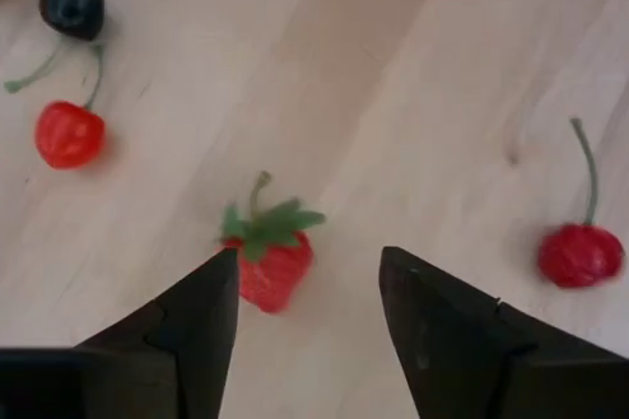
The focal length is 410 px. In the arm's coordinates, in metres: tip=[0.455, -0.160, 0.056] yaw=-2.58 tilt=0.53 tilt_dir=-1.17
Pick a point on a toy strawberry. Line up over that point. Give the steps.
Toy strawberry: at (270, 260)
Going straight down, the gripper lands at: (286, 266)
Error right in the image ≈ -0.006 m
Error up in the image ≈ 0.002 m
Image right, in the arm's axes = (cos(yaw), sin(yaw)) = (cos(-2.58), sin(-2.58)) = (-0.846, -0.533)
Image up, in the arm's axes = (-sin(yaw), cos(yaw)) = (0.533, -0.846)
Move = error right * image right + error up * image up = -0.006 * (-0.846, -0.533) + 0.002 * (0.533, -0.846) = (0.006, 0.002) m
Goal = tip + move = (0.455, -0.160) + (0.006, 0.002) = (0.461, -0.158) m
Distance to move = sqrt(0.006^2 + 0.002^2) = 0.006 m
Lined up before the move (within 0.02 m)? 0.006 < 0.02, so yes
